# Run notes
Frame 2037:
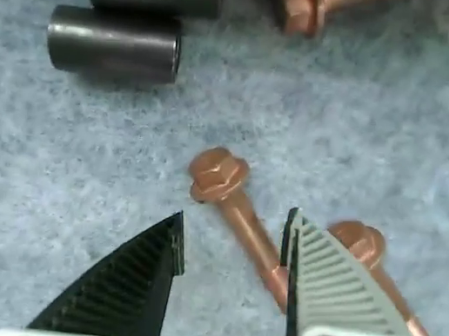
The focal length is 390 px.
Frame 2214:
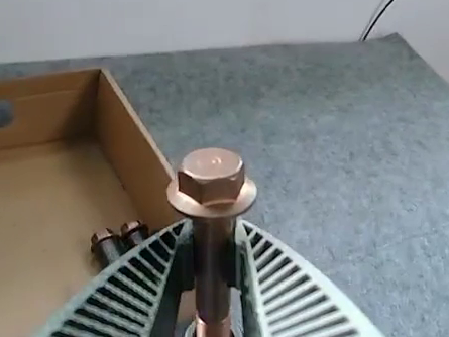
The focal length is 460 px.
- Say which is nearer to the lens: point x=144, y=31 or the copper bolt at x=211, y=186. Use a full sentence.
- Out of point x=144, y=31 and the copper bolt at x=211, y=186, closest to the camera is the copper bolt at x=211, y=186.
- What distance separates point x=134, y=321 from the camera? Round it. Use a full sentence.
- Judging by eye, point x=134, y=321 is 9 centimeters from the camera.
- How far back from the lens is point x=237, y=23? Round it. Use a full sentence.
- From where the picture was taken, point x=237, y=23 is about 53 centimeters away.
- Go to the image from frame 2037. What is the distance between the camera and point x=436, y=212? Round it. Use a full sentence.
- The distance from the camera to point x=436, y=212 is 14 centimeters.
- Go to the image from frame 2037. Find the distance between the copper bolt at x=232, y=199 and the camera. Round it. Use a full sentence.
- From the lens, the copper bolt at x=232, y=199 is about 13 centimeters away.
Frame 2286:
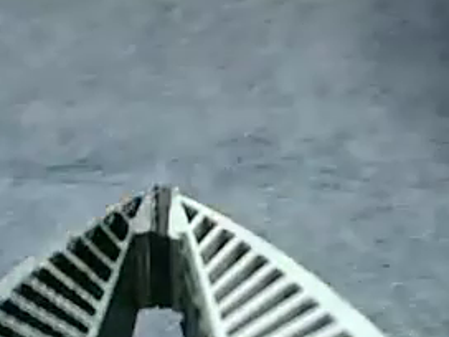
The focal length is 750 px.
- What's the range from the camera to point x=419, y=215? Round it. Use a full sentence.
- The photo places point x=419, y=215 at a depth of 24 centimeters.
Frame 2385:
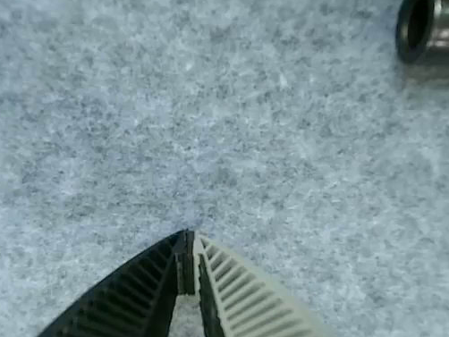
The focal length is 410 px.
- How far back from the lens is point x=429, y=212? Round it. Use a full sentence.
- From the lens, point x=429, y=212 is about 13 centimeters away.
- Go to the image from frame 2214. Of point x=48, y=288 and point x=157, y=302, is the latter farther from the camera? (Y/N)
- N
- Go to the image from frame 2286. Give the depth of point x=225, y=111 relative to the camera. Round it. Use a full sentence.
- In camera coordinates, point x=225, y=111 has a depth of 27 centimeters.
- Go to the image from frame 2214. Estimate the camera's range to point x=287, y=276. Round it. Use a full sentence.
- The range from the camera to point x=287, y=276 is 10 centimeters.
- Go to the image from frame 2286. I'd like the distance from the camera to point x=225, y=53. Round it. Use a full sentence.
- The estimated depth of point x=225, y=53 from the camera is 28 centimeters.
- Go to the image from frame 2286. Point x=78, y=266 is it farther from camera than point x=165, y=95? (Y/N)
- N
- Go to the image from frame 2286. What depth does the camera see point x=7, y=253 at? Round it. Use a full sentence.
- The camera is separated from point x=7, y=253 by 25 centimeters.
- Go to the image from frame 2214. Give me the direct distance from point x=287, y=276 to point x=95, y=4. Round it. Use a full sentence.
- Going straight from point x=287, y=276 to point x=95, y=4 covers 40 centimeters.
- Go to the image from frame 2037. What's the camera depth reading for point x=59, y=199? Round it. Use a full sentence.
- The camera is separated from point x=59, y=199 by 13 centimeters.
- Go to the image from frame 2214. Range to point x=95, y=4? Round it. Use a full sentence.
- Looking through the camera, point x=95, y=4 is about 43 centimeters away.
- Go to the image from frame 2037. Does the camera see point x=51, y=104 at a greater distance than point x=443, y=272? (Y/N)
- N
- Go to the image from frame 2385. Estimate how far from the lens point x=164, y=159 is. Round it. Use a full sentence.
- Along the camera's viewing axis, point x=164, y=159 is 12 centimeters out.
